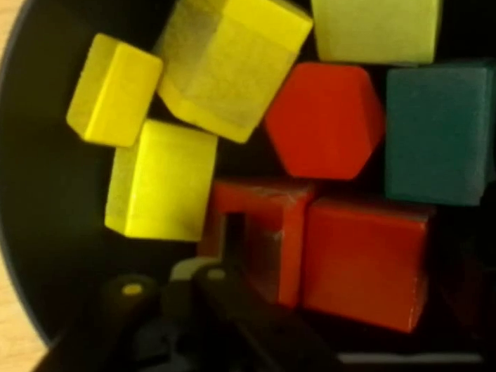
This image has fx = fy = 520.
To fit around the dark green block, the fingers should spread 3.1 cm.
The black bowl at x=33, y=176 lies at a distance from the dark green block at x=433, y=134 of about 11.6 cm.
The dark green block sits 15.7 cm from the camera.
